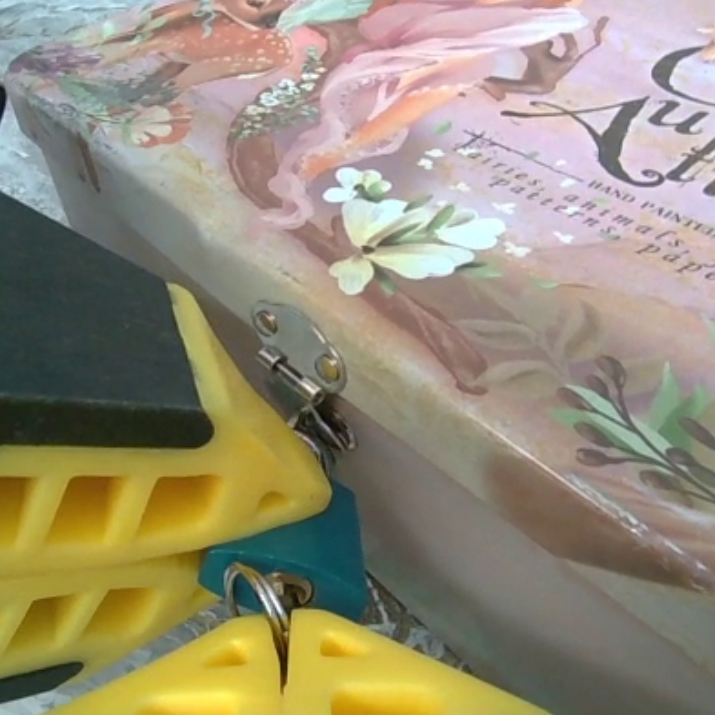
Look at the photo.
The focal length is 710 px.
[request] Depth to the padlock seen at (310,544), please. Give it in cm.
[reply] 10.7 cm, roughly.
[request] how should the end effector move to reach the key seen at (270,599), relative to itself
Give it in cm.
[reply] 0.2 cm to the left, 0.5 cm up and 0.4 cm forward, relative to the hand.
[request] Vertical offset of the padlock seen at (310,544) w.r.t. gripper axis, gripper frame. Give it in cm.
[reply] Jog 0.5 cm up.
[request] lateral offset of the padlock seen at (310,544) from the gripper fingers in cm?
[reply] Close to 0.4 cm to the right.
